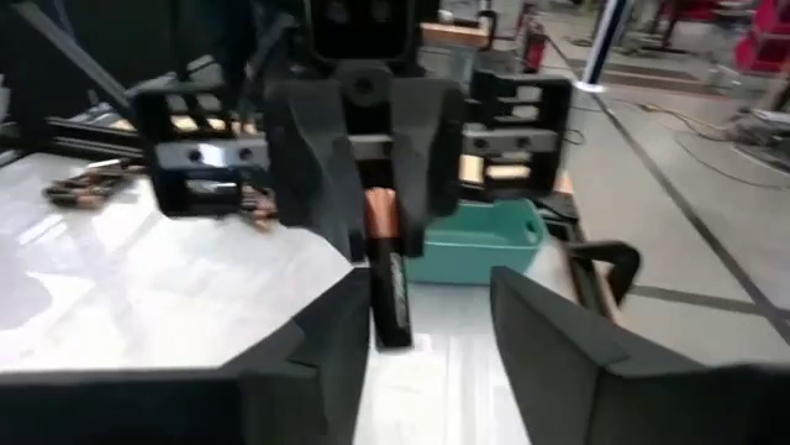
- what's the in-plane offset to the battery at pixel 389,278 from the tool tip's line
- 1.1 cm to the left and 0.6 cm up to line up with the battery at pixel 389,278.
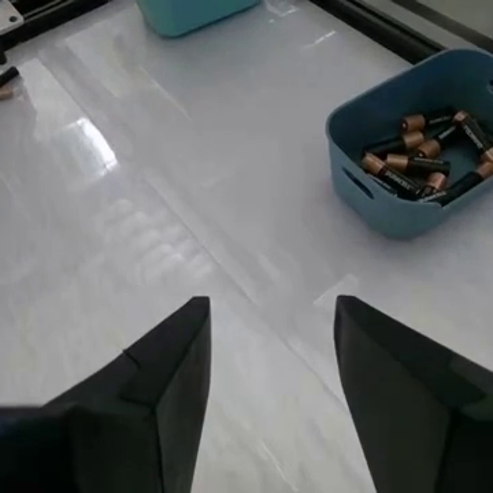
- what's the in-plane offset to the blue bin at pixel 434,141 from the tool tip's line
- 15.0 cm to the right and 1.0 cm up to line up with the blue bin at pixel 434,141.
